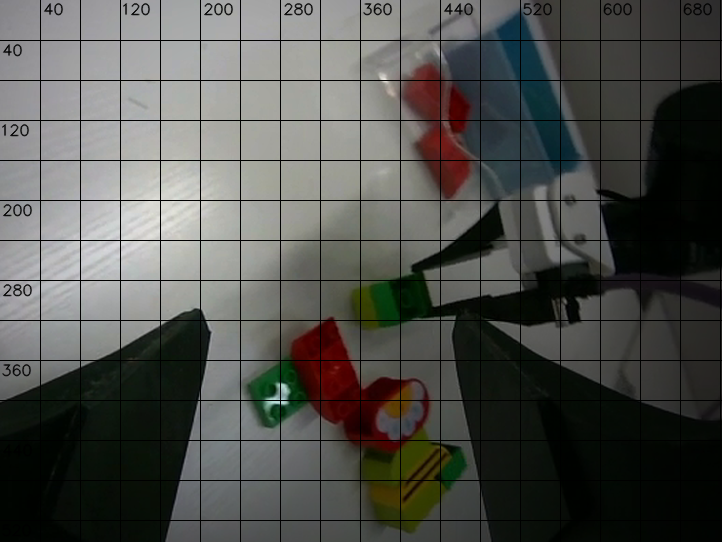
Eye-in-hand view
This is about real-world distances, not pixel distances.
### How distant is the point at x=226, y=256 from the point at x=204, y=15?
15.9 centimeters

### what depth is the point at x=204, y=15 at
34.4 centimeters

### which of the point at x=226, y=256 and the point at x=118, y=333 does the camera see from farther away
the point at x=226, y=256

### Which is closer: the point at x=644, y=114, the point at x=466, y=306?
the point at x=466, y=306

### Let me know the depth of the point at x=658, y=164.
29.1 centimeters

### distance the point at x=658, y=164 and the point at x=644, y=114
52.0 centimeters

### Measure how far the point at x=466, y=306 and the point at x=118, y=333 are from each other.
22.6 centimeters

